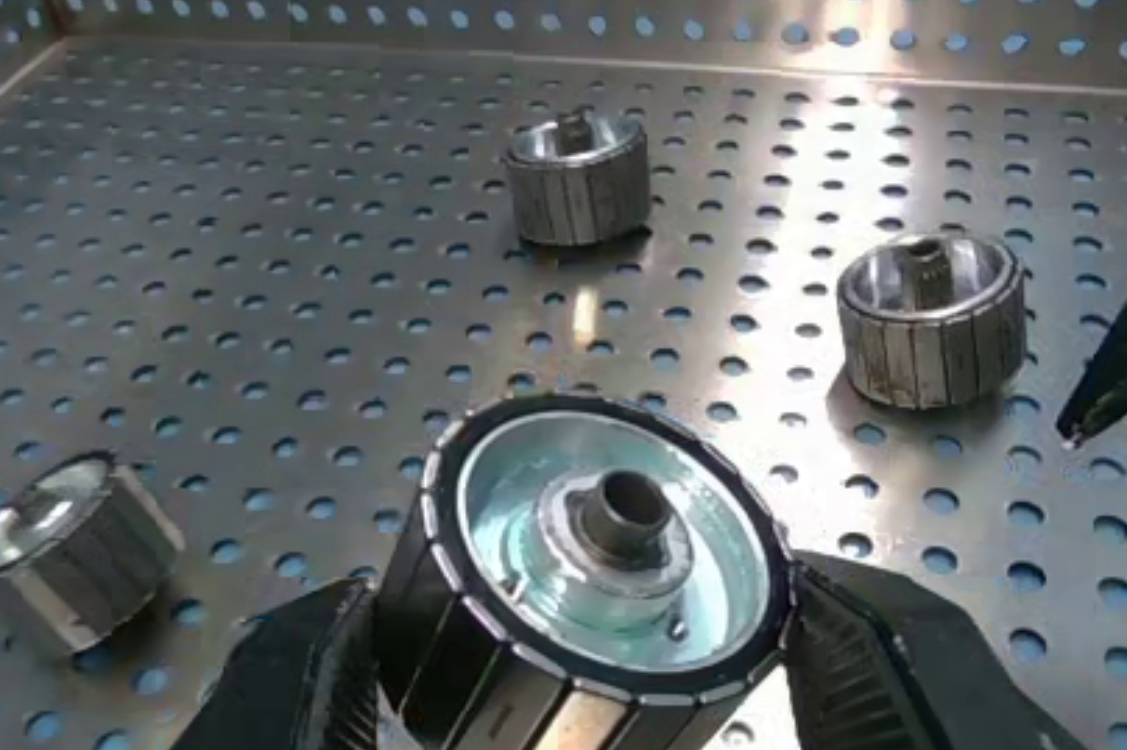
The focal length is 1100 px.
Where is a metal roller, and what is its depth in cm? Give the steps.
Pixel: (930, 302)
Opposite edges: (839, 326), (1026, 315)
Size in pixels = √((1026 − 839)² + (326 − 315)²) = 187 px
Physical size ≈ 3.6 cm
Depth = focal length × physical size / size in pixels = 1100 × 3.6 / 187 = 21.2 cm
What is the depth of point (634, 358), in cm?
24.8
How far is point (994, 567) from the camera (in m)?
0.201
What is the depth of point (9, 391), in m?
0.265
